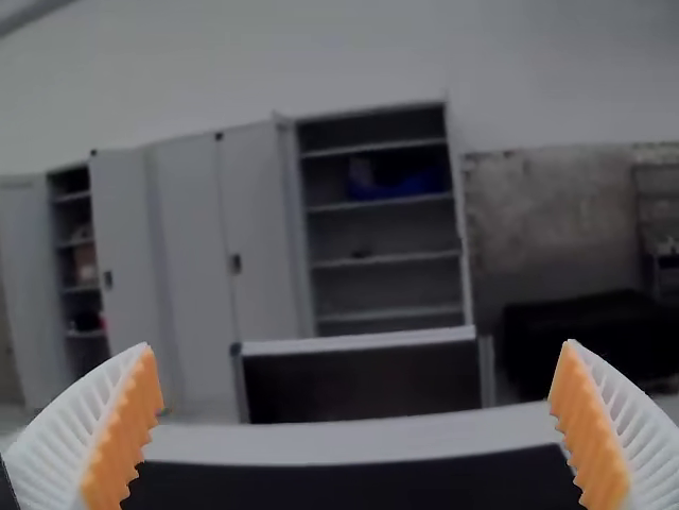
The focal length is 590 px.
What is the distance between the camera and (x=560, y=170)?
3.825 metres

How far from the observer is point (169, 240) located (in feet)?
12.548

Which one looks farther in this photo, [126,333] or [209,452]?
[126,333]

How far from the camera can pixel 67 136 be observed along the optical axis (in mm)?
4097

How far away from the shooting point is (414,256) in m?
3.777

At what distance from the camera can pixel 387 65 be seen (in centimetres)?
369.6

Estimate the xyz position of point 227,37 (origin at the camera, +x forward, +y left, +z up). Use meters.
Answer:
(3.834, 0.857, 1.629)

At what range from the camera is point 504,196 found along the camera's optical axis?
392.9cm

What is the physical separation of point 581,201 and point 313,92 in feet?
6.563

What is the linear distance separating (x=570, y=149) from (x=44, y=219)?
3914 millimetres

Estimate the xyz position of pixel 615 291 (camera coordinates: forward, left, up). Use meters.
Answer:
(3.823, -1.933, -0.185)

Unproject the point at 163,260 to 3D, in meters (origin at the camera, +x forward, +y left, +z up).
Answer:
(3.853, 1.254, 0.035)

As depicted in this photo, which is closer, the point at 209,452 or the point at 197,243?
the point at 209,452

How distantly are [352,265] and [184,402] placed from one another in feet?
4.987

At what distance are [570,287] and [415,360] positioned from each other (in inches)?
101.71

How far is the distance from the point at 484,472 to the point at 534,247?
10.858 ft

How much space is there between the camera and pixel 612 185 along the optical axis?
3747mm

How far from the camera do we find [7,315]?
3.558 metres

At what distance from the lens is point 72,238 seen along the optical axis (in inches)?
161.26

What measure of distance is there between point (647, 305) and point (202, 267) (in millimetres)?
2896
